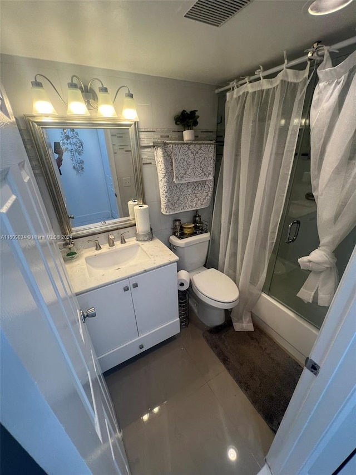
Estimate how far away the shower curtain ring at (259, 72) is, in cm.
121.4
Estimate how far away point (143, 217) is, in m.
1.543
